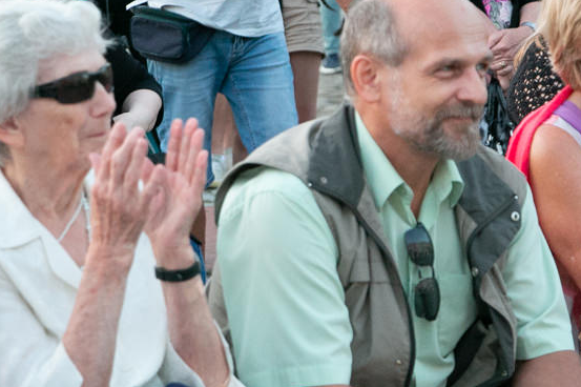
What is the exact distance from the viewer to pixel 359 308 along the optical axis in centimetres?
540

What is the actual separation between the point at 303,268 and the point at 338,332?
171mm

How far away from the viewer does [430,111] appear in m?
5.50

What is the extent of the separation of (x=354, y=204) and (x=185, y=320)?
2.00 feet

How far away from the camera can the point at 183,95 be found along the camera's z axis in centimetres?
877

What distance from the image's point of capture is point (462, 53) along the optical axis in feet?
18.0

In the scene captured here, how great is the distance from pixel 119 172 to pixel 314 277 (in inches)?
35.4

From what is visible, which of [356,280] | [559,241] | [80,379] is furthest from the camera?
[559,241]

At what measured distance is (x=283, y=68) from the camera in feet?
29.9

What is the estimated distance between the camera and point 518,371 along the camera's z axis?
232 inches

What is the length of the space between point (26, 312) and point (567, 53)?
9.10ft

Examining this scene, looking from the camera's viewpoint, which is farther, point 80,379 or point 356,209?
point 356,209

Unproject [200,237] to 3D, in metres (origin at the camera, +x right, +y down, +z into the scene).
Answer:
(-0.32, 0.16, 8.30)

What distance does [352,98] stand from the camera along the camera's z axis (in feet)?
18.9

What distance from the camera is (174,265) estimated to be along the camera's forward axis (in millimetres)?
4823

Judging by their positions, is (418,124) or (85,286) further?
(418,124)

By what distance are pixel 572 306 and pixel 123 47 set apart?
2.17 m

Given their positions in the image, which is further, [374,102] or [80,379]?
[374,102]

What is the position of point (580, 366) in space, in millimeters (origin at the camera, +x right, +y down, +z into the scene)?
(739, 440, 5893)

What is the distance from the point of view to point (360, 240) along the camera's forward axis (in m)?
5.38

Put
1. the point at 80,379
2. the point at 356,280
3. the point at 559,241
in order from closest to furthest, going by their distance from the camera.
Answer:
the point at 80,379 → the point at 356,280 → the point at 559,241

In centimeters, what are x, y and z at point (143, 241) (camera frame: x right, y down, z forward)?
(-32, 11, 513)

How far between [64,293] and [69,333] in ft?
0.98
